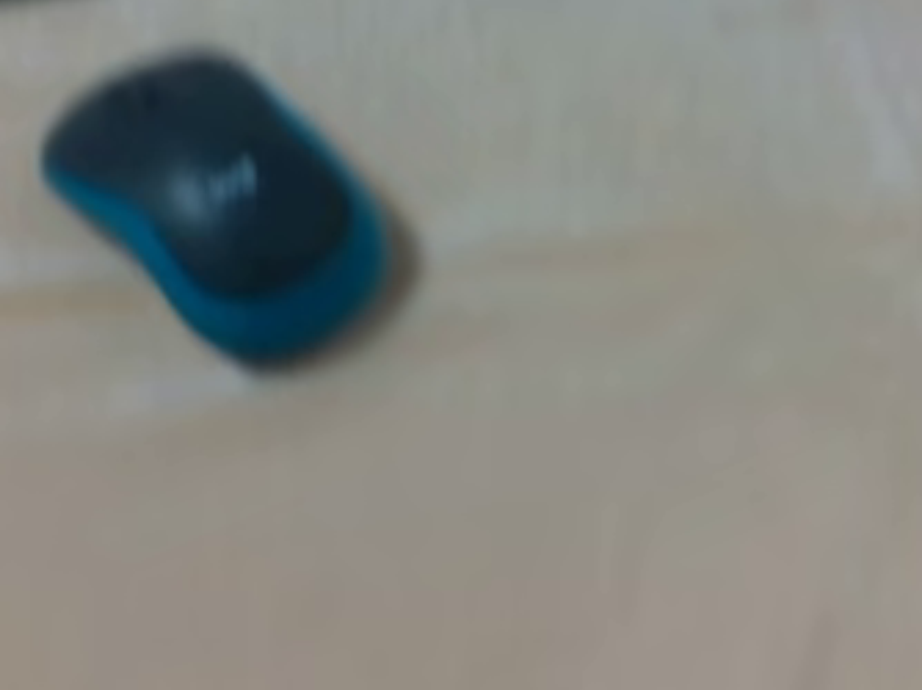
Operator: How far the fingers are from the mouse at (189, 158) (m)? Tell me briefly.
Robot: The mouse at (189, 158) is 0.273 metres away.
